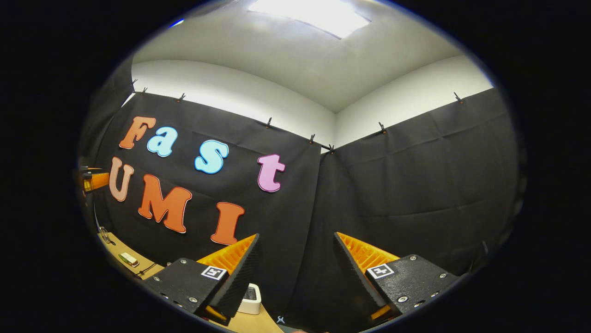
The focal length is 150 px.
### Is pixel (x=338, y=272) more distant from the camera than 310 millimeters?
yes

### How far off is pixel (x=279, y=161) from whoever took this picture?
818 millimeters

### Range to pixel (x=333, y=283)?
586 millimeters

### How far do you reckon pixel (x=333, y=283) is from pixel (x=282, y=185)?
665 millimeters

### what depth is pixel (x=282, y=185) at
821 millimeters

